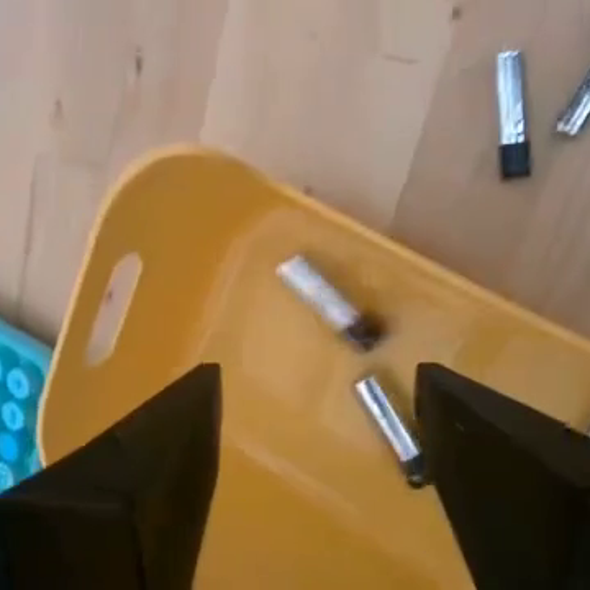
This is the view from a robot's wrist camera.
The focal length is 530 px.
Query: How far should I advance the hand so its fingertips are level with the silvery Energizer battery at (x=515, y=148), in m?
Result: 0.098 metres.
Query: What direction, left or right, puts the gripper in line with the thin silver-and-dark battery at (x=372, y=395)?
Result: Right.
Query: What vertical offset, in the gripper frame, lies between the yellow tray at (x=322, y=523) and the gripper's approach axis, in m?
Result: Down: 0.118 metres.
